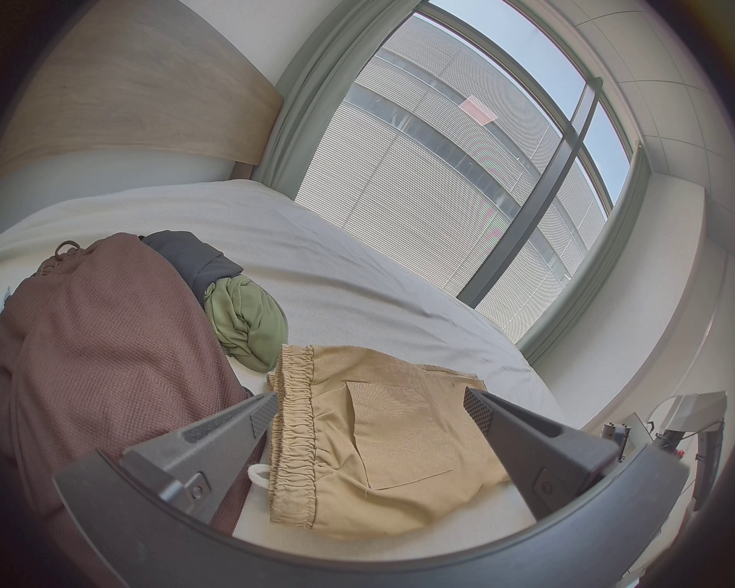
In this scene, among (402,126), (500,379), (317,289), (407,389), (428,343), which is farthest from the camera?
(402,126)

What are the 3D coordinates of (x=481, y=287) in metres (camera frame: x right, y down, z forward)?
(0.802, -0.052, 1.281)

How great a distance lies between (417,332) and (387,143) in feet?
3.547

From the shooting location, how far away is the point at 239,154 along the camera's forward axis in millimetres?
672

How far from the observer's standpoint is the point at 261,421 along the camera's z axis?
74 mm

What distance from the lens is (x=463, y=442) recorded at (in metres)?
0.208

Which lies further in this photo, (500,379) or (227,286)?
(500,379)

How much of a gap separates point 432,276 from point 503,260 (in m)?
0.514

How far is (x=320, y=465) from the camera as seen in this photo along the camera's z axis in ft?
0.406

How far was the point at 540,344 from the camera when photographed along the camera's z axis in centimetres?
138.3

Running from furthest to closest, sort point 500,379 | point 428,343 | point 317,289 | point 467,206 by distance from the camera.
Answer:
point 467,206 > point 500,379 > point 428,343 > point 317,289

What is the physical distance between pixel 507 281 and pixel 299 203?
152.6cm

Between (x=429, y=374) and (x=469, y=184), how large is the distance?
1231 mm

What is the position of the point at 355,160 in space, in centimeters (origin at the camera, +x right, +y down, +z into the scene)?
(-7.1, -77.5, 100.6)

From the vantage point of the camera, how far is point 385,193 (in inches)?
43.05

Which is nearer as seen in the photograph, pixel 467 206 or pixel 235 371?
pixel 235 371

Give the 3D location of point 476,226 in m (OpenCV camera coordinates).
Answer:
(0.731, -0.463, 1.195)

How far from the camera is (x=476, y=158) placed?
96.7 cm

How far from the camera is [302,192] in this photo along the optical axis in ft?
3.458

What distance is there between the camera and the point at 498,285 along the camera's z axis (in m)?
1.292

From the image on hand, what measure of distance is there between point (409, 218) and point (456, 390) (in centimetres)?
104.8

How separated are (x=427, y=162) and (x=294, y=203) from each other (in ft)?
2.630

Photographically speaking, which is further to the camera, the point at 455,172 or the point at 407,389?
the point at 455,172
